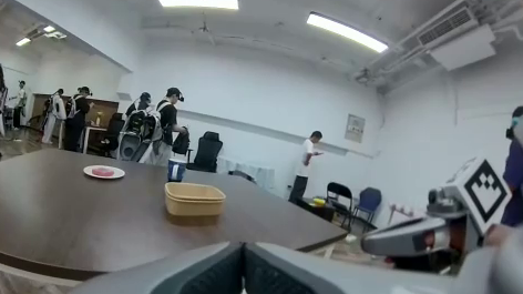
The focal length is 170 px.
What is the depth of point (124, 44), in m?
2.647
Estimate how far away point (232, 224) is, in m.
0.453
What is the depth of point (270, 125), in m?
3.320
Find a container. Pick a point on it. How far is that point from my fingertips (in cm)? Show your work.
Where the fingertips would meet: pixel (250, 236), depth ≈ 11.0 cm
Container: pixel (196, 200), depth ≈ 44.7 cm
Forward = object depth - fingertip depth = 44.7 - 11.0 = 33.7 cm
Right of the fingertips ≈ -12.3 cm
Down from the fingertips ≈ 5.8 cm
Distance = √(forward² + right² + down²) = √(33.7² + (-12.3)² + 5.8²) = 36.3 cm
